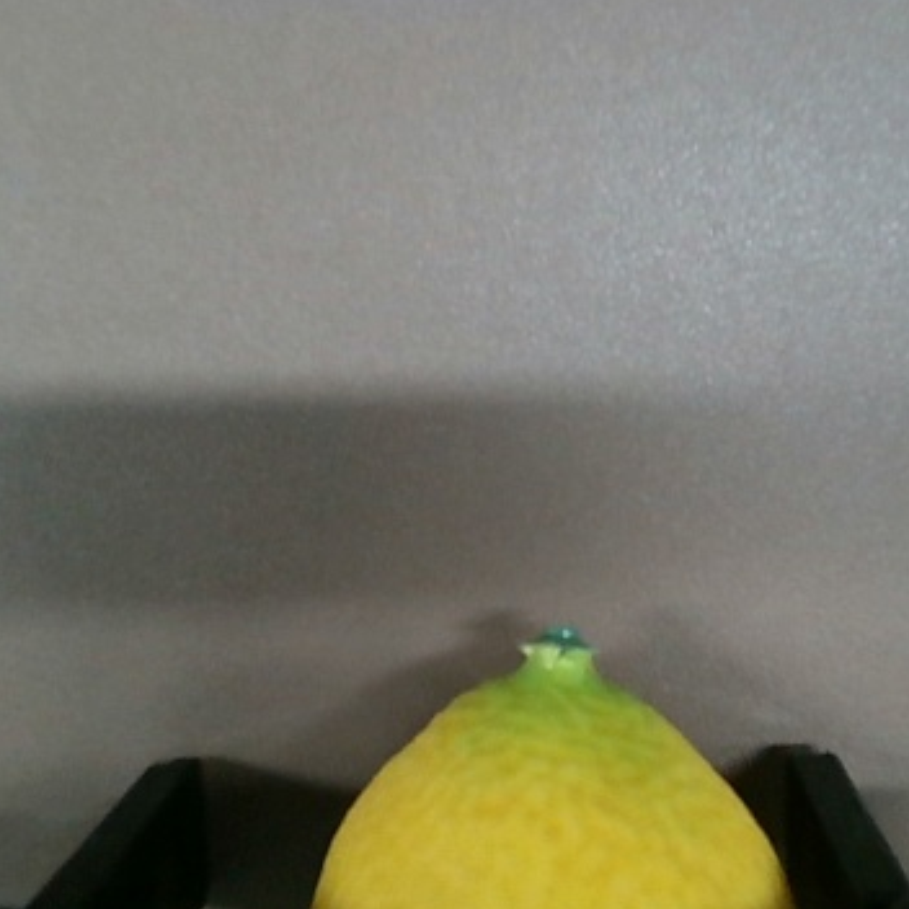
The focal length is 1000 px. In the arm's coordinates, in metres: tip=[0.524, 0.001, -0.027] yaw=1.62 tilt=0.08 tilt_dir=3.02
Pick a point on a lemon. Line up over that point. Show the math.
Lemon: pixel (553, 871)
Going straight down, the gripper lands at: (498, 773)
Error right in the picture ≈ 0.009 m
Error up in the picture ≈ 0.014 m (measured parallel to the ground, though from here the point appears below the landing spot)
Picture right, in the arm's axes = (cos(yaw), sin(yaw)) = (cos(1.62), sin(1.62)) = (-0.049, 0.999)
Picture up, in the arm's axes = (-sin(yaw), cos(yaw)) = (-0.999, -0.049)
Move = error right * picture right + error up * picture up = 0.009 * (-0.049, 0.999) + 0.014 * (-0.999, -0.049) = (-0.014, 0.008) m
Target = tip + move = (0.524, 0.001) + (-0.014, 0.008) = (0.510, 0.009) m
Length of the move = sqrt((-0.014)^2 + 0.008^2) = 0.016 m
Lined up already (within 0.02 m)? 0.016 < 0.02, so yes
